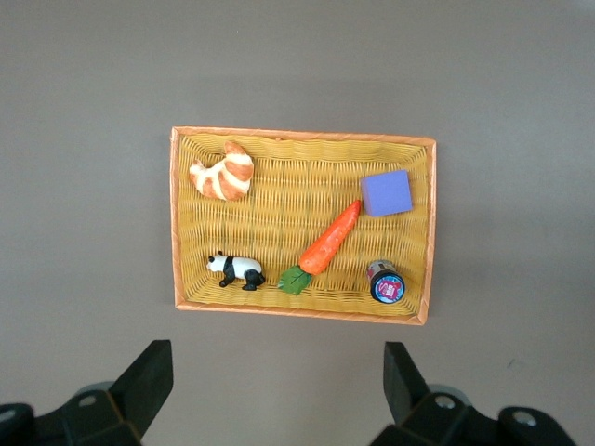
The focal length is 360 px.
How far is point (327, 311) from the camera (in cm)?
56.2
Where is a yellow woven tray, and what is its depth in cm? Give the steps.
Location: (309, 172)
Endpoints: (171, 219), (434, 231)
Size in the image = sqrt((434 - 171)^2 + (231 - 219)^2) = 263 px
True size: about 39.9 cm
Depth = focal length * true size / size in the image = 360 * 39.9 / 263 = 54.6 cm
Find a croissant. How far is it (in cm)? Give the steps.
Location: (226, 180)
Endpoints: (199, 191), (250, 158)
Size in the image = sqrt((250 - 199)^2 + (191 - 158)^2) = 61 px
True size: about 9.7 cm
Depth = focal length * true size / size in the image = 360 * 9.7 / 61 = 57.2 cm
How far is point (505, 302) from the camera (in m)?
0.61
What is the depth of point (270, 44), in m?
0.58
